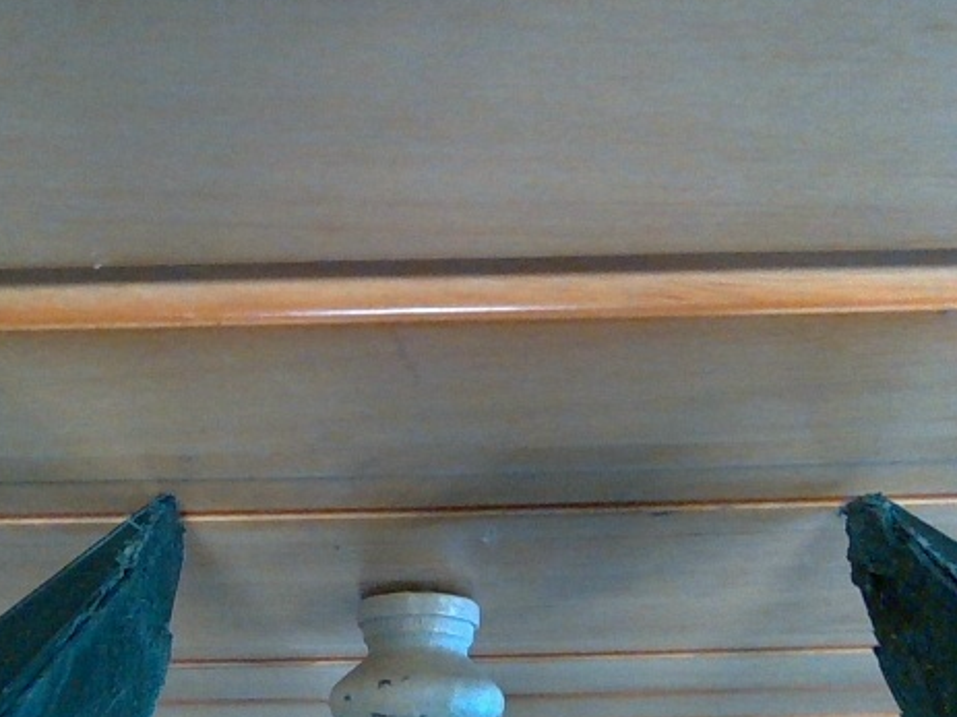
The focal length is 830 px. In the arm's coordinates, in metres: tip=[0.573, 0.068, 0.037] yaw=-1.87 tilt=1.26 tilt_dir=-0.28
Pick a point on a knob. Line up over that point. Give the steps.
Knob: at (416, 691)
Where the gripper would land: (496, 510)
Error right in the picture ≈ -0.012 m
Error up in the picture ≈ -0.013 m
Picture right, in the arm's axes = (cos(yaw), sin(yaw)) = (cos(-1.87), sin(-1.87)) = (-0.295, -0.956)
Picture up, in the arm's axes = (-sin(yaw), cos(yaw)) = (0.956, -0.295)
Move = error right · picture right + error up · picture up = -0.012 · (-0.295, -0.956) + (-0.013) · (0.956, -0.295) = (-0.009, 0.015) m
New position = tip + move = (0.573, 0.068) + (-0.009, 0.015) = (0.564, 0.083) m
Distance to move = √((-0.009)² + 0.015²) = 0.017 m
Lined up before moving (within 0.02 m)? 0.017 < 0.02, so yes
